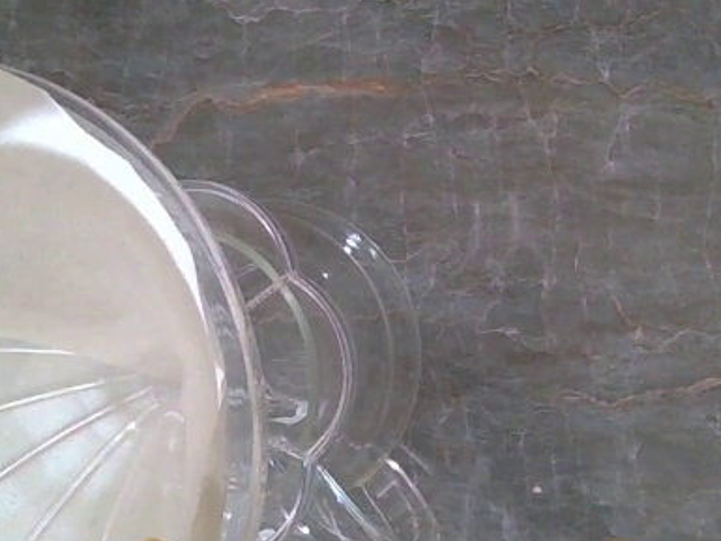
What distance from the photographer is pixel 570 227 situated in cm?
25.4

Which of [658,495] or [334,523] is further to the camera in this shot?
[334,523]

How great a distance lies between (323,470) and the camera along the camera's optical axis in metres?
0.267

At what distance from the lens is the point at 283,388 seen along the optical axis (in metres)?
0.271

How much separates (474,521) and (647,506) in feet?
0.196

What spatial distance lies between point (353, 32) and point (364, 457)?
0.155 m

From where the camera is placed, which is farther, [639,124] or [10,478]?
[639,124]

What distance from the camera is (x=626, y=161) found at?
0.823ft

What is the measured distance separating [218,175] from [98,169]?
184 mm

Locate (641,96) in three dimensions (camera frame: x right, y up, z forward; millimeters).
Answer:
(97, 60, 251)

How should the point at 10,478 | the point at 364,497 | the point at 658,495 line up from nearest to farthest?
1. the point at 10,478
2. the point at 658,495
3. the point at 364,497

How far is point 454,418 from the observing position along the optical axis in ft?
0.850

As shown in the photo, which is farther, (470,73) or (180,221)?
(470,73)

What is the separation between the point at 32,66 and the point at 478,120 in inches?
7.00

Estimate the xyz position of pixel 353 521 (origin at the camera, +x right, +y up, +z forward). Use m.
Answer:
(-0.003, -0.092, 0.265)

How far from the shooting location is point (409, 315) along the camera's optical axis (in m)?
0.264

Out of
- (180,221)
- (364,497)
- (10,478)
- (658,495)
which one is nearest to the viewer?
(180,221)

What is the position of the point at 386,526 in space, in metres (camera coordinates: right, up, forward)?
(0.010, -0.093, 0.262)

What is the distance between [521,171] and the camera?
10.15 inches

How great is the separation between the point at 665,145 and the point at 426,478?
143 millimetres

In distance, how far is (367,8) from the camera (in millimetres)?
271

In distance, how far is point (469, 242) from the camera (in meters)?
0.260

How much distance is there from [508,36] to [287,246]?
109 millimetres
